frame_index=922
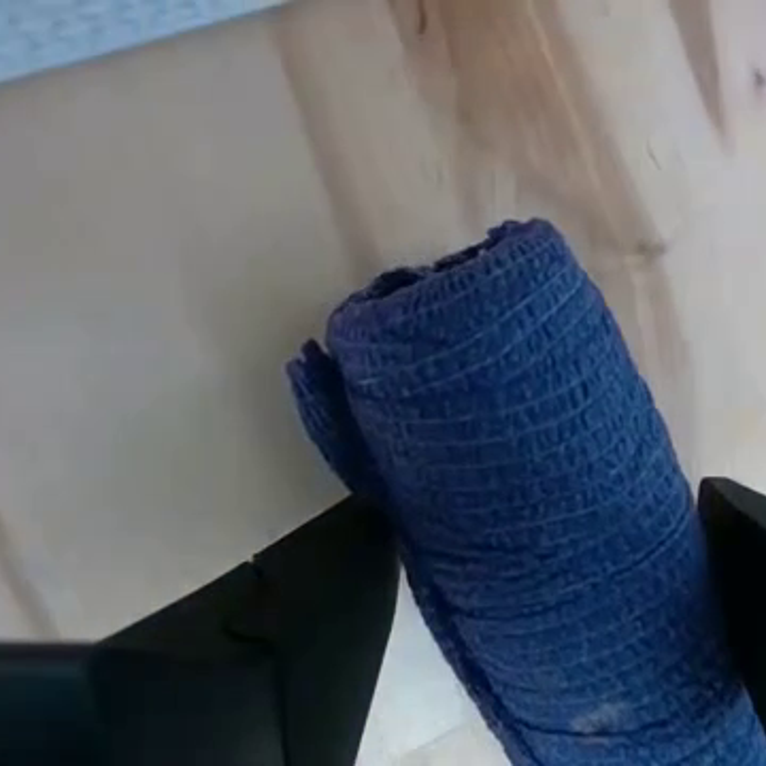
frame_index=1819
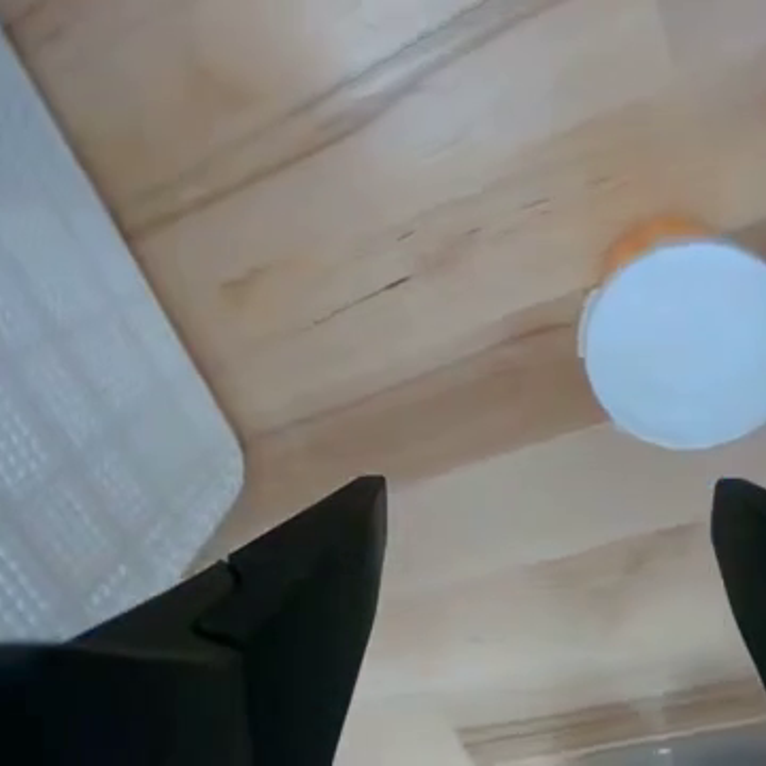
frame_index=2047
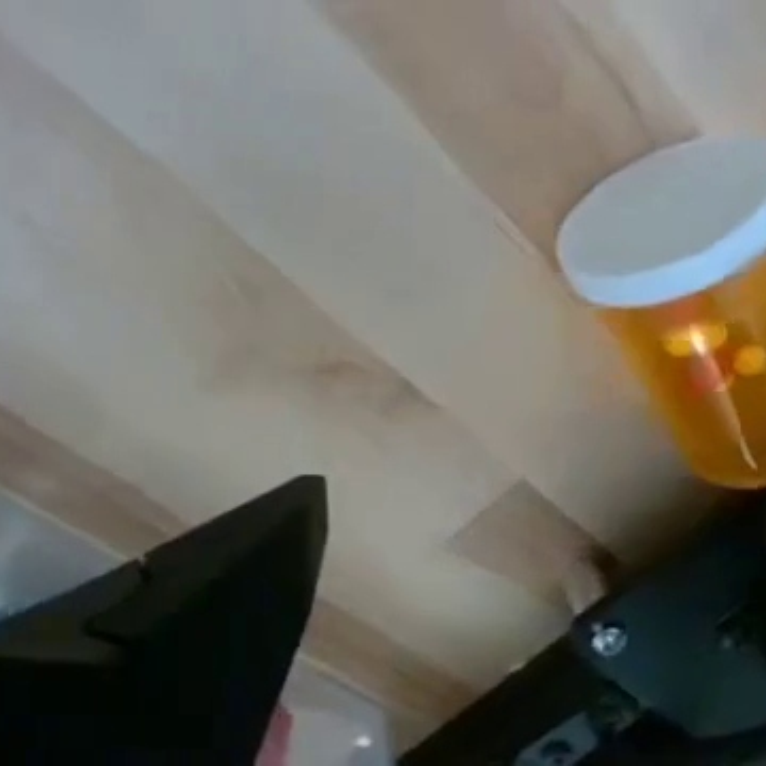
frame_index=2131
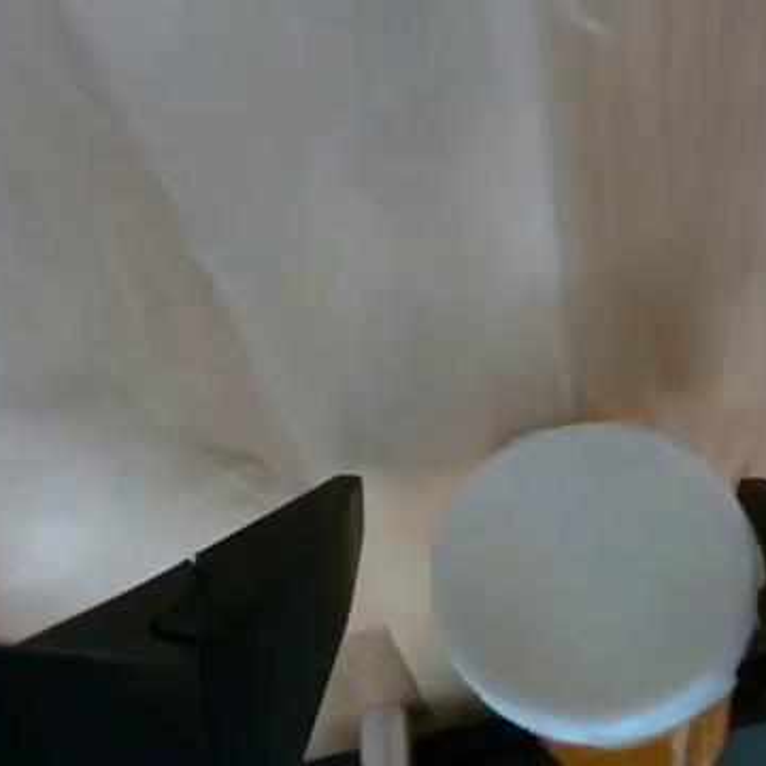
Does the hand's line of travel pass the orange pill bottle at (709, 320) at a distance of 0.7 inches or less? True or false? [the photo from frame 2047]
False.

